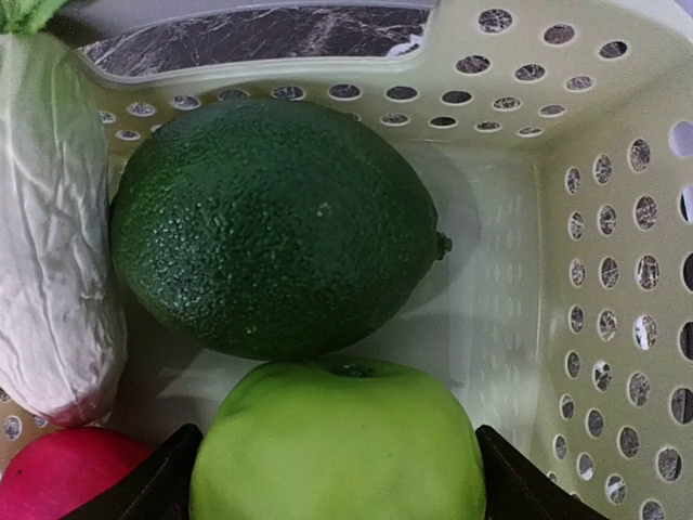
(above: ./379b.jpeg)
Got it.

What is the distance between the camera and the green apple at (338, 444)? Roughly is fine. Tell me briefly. It's 62 mm away.
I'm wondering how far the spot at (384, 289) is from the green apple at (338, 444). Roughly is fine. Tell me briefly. About 33 mm, straight-line.
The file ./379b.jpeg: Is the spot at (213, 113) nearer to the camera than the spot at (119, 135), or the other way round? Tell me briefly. The spot at (213, 113), I think.
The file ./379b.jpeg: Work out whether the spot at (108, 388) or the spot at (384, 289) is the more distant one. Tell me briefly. That's the spot at (108, 388).
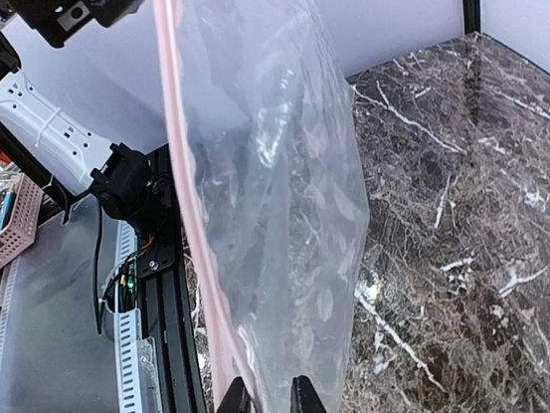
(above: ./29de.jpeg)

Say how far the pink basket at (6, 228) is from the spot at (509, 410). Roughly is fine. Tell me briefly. It's about 900 mm.
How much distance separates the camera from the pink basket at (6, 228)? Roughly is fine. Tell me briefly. Depth: 587 mm.
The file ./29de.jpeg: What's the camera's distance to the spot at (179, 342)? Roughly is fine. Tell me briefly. It's roughly 388 mm from the lens.
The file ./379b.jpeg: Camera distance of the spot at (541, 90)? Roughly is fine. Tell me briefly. 78 mm or so.
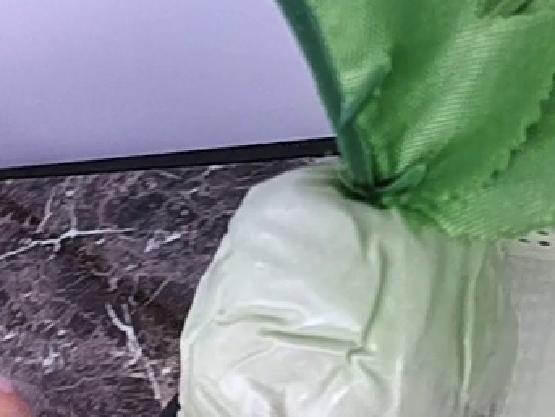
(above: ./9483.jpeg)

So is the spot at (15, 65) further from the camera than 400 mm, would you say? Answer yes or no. yes
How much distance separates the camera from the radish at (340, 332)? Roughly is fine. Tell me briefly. 65 mm or so.
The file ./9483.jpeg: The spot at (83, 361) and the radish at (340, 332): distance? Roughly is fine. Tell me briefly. About 526 mm apart.
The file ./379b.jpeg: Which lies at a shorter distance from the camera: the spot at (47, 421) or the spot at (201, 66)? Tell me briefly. That would be the spot at (201, 66).
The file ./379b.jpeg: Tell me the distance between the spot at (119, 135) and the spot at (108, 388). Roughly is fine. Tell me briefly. Around 85 mm.
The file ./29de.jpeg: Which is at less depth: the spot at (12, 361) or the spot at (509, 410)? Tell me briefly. The spot at (509, 410) is in front.
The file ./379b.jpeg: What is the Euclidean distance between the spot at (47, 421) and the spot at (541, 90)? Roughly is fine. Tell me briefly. I get 199 mm.
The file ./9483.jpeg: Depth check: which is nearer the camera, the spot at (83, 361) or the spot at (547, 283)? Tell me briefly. the spot at (547, 283)
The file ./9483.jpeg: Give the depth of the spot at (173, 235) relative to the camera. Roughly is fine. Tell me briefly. 561 mm.
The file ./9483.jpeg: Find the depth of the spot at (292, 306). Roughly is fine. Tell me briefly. That's 68 mm.
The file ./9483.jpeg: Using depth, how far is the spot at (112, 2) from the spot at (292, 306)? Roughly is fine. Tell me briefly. I'd say 464 mm.
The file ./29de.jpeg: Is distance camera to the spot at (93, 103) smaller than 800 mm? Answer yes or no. yes
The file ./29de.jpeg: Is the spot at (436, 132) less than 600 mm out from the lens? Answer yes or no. yes
